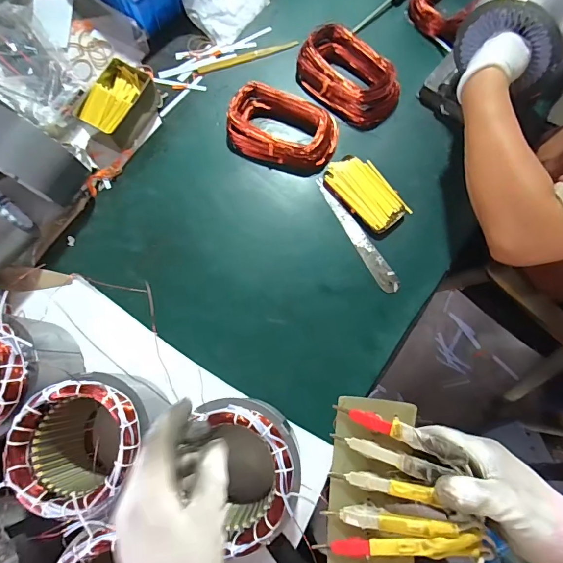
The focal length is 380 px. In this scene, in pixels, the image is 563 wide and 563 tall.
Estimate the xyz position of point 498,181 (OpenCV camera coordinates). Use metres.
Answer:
(0.282, -0.131, 0.500)

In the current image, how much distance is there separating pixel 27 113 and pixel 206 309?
0.47 meters

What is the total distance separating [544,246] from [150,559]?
52.8 cm

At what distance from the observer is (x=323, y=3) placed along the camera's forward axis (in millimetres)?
797

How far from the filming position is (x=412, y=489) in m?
0.31

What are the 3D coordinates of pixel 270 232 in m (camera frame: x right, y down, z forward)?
(-0.018, -0.082, 0.633)

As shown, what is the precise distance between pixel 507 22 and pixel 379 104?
211mm

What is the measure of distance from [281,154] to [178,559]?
575 millimetres

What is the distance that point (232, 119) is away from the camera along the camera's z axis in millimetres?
668

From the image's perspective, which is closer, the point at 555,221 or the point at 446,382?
the point at 555,221

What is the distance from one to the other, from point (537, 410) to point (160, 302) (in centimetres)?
124.0

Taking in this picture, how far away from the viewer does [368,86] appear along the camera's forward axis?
70.3 centimetres

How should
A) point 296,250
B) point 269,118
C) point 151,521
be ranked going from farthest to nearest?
1. point 269,118
2. point 296,250
3. point 151,521

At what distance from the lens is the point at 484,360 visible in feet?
4.58

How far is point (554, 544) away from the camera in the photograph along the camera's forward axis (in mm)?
280

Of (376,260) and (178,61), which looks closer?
(376,260)

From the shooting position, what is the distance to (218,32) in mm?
741

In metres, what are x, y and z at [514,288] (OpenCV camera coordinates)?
(0.488, 0.014, 0.809)

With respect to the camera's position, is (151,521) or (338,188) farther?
(338,188)

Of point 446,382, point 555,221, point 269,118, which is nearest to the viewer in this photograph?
point 555,221

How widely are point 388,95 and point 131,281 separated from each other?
0.56m

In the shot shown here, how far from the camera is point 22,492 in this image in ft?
1.33

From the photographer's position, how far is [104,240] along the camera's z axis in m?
0.64
